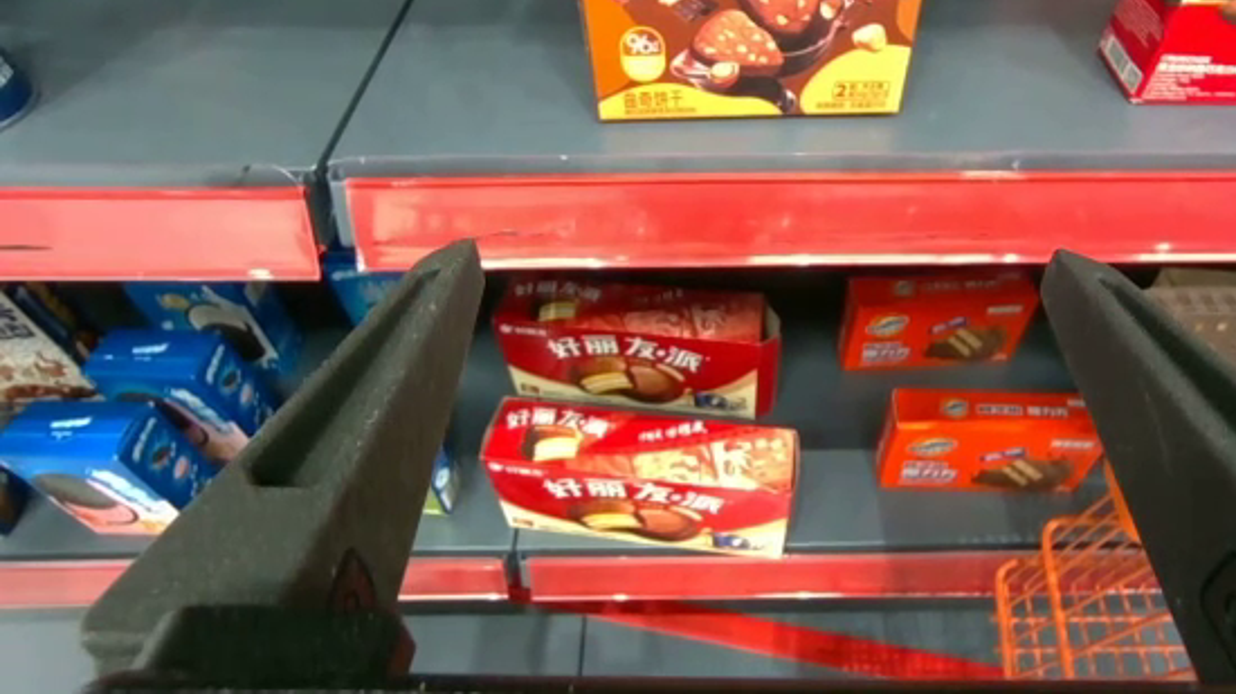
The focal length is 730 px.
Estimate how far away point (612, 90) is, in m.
0.297
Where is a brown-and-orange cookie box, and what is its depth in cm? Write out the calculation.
Position in the image: (677, 481)
Edges: (483, 458), (793, 495)
Size in pixels = √((793 - 483)² + (495 - 458)²) = 312 px
Actual size ≈ 22.0 cm
Depth = focal length × actual size / size in pixels = 730 × 22.0 / 312 = 51.5 cm
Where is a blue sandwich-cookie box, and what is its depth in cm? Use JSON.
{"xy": [97, 454], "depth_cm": 50.0}
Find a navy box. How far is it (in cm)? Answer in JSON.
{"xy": [237, 311], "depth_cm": 59.0}
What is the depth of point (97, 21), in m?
0.369
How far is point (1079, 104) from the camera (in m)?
0.324
